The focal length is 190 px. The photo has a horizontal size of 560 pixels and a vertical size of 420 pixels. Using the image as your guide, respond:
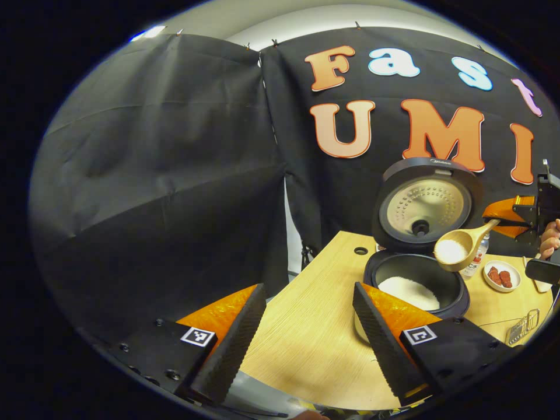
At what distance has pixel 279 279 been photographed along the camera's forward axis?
1289 mm

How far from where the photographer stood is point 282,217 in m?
1.172

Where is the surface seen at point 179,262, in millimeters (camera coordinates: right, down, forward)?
(-388, 217, 610)

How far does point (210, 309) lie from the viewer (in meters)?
0.100

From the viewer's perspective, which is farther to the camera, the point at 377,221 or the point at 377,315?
the point at 377,221

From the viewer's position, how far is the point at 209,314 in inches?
3.68

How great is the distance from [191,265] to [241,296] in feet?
2.135

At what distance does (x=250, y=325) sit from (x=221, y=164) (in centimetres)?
72.9

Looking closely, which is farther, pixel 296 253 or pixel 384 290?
pixel 296 253

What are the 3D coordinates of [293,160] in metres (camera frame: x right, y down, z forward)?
(0.073, -0.319, 1.028)

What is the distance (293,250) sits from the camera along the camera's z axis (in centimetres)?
132.4

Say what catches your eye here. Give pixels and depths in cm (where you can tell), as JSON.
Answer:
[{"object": "light wooden table", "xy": [305, 338], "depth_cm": 33.1}, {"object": "wooden spoon", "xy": [457, 248]}, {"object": "wire rack", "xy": [522, 326]}, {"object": "rice cooker", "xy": [418, 286], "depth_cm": 34.4}]

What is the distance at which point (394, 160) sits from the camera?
653mm

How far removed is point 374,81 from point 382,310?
91.2 cm

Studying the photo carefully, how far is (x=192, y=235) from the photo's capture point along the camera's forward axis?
2.145 feet

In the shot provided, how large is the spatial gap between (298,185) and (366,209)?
0.427 metres

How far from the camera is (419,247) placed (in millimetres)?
344
